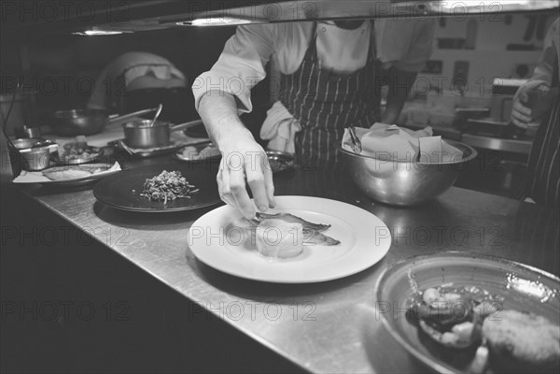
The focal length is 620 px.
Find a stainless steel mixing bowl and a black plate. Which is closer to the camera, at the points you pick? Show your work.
Stainless steel mixing bowl: pixel (404, 176), depth ≈ 118.4 cm
Black plate: pixel (136, 178), depth ≈ 141.2 cm
Comparison: 118.4 < 141.2
Answer: stainless steel mixing bowl
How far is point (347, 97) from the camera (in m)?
1.694
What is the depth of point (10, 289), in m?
1.551
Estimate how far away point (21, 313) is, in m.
1.612
